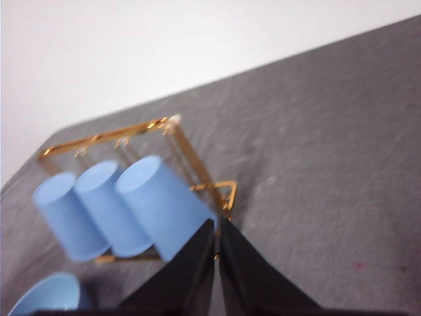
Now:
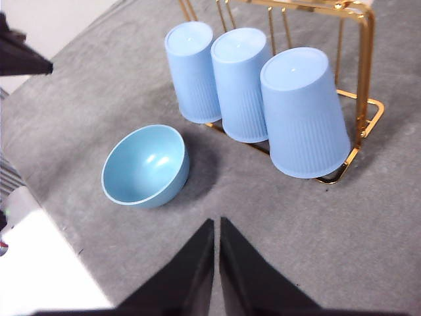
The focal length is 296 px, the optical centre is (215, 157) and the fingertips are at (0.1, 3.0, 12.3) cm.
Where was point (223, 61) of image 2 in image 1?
[86, 190]
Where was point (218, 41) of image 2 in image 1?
[80, 178]
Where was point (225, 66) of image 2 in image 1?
[88, 192]
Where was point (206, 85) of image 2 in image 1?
[84, 220]
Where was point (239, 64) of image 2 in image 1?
[100, 187]
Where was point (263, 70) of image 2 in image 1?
[117, 182]
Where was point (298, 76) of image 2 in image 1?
[143, 175]
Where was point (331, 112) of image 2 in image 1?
[180, 192]
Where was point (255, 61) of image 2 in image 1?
[113, 180]
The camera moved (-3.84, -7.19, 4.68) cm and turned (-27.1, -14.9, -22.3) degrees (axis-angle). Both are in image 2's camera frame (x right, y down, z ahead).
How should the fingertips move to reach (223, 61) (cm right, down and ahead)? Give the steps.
In image 1: (86, 190)
Lens distortion: small
Without the rotation = (86, 190) rotated by (27.1, 14.9, 22.3) degrees = (187, 12)
Shift in y = 12 - 61 = -49 px
Pixels from centre = 12 - 157 = -145 px
Depth = (focal length * move down - pixels from centre * move ahead) / shift = (296 * (-7.19) - (-145) * 4.68) / (-49) = (-2128.24 - (-678.6)) / (-49) = -1449.64 / (-49) = 29.6 cm
Right of the camera = (x - centre x) * depth / focal length = (223 - 215) * 29.6 / 296 = 0.8 cm
Down from the camera = (y - centre y) * depth / focal length = (61 - 157) * 29.6 / 296 = -9.6 cm
Offset = (right, down, depth) - fingertips = (0.8, -9.6, 29.6) - (0.1, 3.0, 12.3) = (0.7, -12.6, 17.3) cm
If I closed now, would that point be between the fingertips? no
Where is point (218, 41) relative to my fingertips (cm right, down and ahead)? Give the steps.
In image 1: (80, 178)
Lens distortion: small
Without the rotation = (80, 178) rotated by (27.1, 14.9, 22.3) degrees = (184, -4)
Shift in y = -4 - 41 = -45 px
Pixels from centre = -4 - 157 = -161 px
Depth = (focal length * move down - pixels from centre * move ahead) / shift = (296 * (-7.19) - (-161) * 4.68) / (-45) = (-2128.24 - (-753.48)) / (-45) = -1374.76 / (-45) = 30.6 cm
Right of the camera = (x - centre x) * depth / focal length = (218 - 215) * 30.6 / 296 = 0.3 cm
Down from the camera = (y - centre y) * depth / focal length = (41 - 157) * 30.6 / 296 = -12.0 cm
Offset = (right, down, depth) - fingertips = (0.3, -12.0, 30.6) - (0.1, 3.0, 12.3) = (0.2, -15.0, 18.3) cm
If I closed now, would that point be between the fingertips? no
